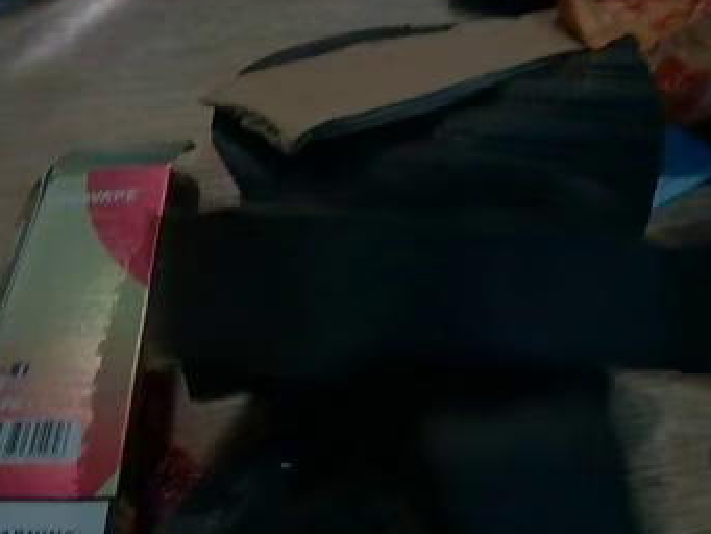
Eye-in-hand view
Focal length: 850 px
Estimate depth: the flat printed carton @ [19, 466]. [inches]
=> approximately 5.6 inches
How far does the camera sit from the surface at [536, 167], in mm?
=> approximately 192 millimetres
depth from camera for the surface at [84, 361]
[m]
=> approximately 0.159 metres
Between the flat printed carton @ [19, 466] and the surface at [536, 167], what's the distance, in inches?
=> approximately 4.8 inches
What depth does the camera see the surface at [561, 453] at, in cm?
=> approximately 10.2 centimetres
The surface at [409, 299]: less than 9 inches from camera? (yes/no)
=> yes
